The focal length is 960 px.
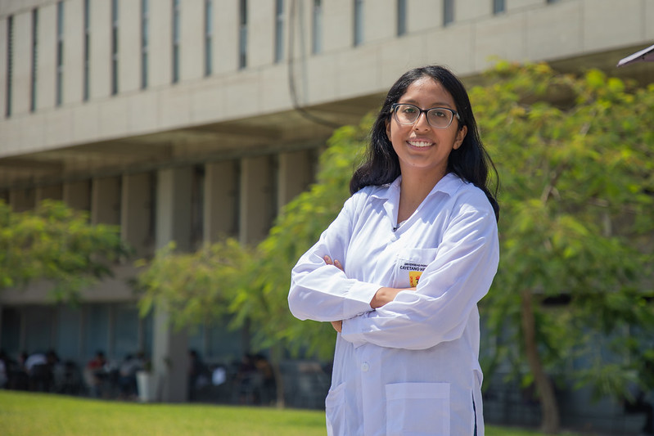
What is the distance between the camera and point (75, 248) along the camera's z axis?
2442cm

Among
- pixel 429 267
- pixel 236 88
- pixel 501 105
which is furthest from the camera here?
pixel 236 88

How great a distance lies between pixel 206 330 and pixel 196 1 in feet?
33.5

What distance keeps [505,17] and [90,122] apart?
13.5 meters

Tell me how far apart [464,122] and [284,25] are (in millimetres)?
20260

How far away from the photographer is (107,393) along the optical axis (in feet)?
98.6

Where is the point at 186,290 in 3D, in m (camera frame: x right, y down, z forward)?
(-3.28, 1.70, 22.48)

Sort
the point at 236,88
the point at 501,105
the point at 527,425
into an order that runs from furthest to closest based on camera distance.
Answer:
the point at 236,88 → the point at 527,425 → the point at 501,105

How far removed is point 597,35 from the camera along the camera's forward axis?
1672 cm

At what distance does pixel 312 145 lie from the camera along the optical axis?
2472cm

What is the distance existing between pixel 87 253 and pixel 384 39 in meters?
9.75

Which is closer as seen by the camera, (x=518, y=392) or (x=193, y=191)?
(x=518, y=392)

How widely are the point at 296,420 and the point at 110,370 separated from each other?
13.2 meters

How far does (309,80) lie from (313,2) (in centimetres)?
201

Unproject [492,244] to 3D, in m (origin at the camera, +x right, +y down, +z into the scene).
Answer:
(0.50, 0.08, 2.91)

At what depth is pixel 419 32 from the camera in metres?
19.6

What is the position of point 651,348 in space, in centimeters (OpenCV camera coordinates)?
(484, 194, 1438)

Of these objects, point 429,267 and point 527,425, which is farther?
point 527,425

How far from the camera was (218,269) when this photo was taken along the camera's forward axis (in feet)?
71.2

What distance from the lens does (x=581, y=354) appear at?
1410 cm

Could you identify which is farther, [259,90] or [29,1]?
[29,1]

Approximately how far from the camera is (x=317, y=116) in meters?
22.9

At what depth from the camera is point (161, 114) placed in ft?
82.2
